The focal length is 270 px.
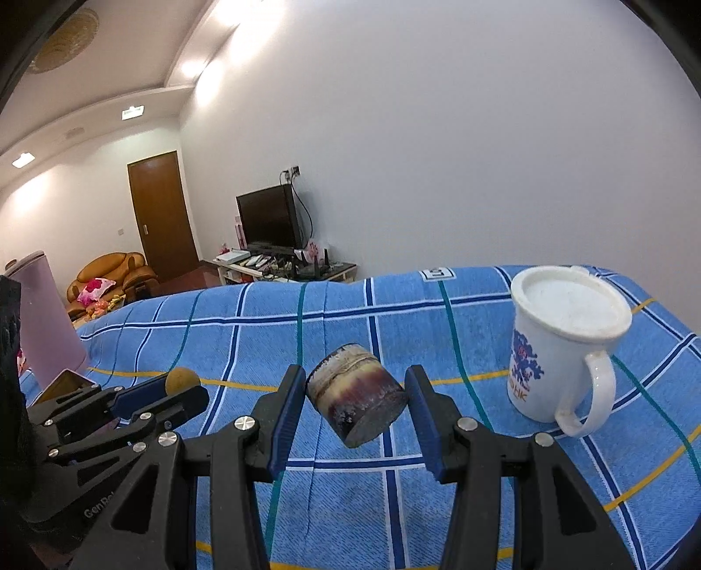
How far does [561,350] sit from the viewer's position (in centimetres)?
12.5

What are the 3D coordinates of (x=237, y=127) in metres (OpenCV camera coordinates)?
(-1.045, -1.564, 1.876)

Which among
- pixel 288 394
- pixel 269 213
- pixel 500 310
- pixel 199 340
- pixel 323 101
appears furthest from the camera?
pixel 269 213

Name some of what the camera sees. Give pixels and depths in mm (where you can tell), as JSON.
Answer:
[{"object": "pink container", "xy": [45, 324]}, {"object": "cloth", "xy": [350, 490], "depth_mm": 139}, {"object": "white mug", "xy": [565, 346], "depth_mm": 122}]

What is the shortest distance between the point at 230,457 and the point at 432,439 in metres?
0.06

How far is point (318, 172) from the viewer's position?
1.48 meters

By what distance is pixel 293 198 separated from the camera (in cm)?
157.2

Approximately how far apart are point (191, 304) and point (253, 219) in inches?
71.76

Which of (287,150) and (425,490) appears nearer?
(425,490)

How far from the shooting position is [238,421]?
0.249ft

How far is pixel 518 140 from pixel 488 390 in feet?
3.27

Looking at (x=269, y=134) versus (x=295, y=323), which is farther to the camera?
(x=269, y=134)

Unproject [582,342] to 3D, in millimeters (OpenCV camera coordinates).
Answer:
(132, 23, 112)

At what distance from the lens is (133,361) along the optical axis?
264 mm

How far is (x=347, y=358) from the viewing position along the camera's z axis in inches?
4.36

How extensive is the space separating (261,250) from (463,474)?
214.3 cm

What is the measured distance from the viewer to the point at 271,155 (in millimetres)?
1715

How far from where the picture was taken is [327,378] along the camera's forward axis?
10.6cm
